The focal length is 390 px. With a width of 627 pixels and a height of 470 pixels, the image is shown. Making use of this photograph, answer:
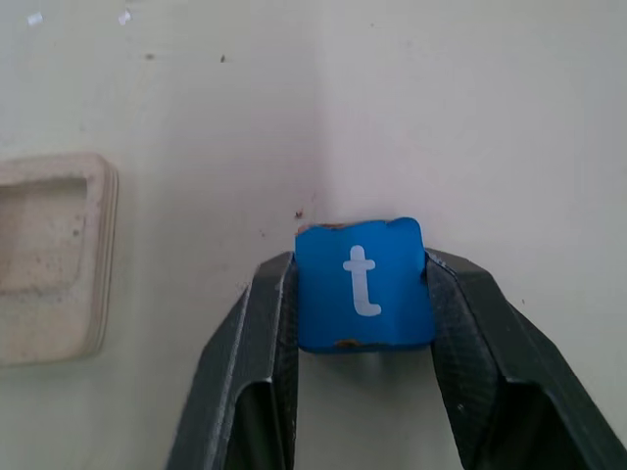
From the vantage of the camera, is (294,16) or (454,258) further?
(294,16)

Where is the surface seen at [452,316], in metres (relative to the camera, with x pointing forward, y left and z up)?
(0.075, -0.028, -0.016)

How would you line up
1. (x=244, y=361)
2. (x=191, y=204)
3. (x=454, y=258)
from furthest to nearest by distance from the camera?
1. (x=191, y=204)
2. (x=454, y=258)
3. (x=244, y=361)

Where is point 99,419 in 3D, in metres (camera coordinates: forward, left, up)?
(0.104, 0.057, -0.050)

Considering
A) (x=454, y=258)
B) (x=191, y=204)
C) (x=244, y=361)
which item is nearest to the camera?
(x=244, y=361)

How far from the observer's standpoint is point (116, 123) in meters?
0.133

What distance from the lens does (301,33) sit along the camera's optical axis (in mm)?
141

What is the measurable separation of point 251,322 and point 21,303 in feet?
0.261

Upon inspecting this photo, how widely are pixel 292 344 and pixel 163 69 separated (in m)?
0.114

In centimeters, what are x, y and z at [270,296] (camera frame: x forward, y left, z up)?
(7.5, 0.7, -1.2)

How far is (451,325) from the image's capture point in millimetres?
76

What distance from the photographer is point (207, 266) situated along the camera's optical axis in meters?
0.116

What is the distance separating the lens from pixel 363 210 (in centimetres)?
12.0

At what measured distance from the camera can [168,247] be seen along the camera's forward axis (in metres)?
0.118

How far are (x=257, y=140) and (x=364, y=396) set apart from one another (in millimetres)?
86

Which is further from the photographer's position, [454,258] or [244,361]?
[454,258]

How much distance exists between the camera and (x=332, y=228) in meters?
0.099

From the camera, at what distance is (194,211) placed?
0.122 m

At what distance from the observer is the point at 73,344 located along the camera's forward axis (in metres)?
0.104

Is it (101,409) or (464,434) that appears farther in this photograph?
(101,409)

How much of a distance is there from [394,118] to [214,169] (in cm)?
6.2

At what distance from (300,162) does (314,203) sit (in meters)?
0.016

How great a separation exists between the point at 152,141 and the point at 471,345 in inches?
4.54
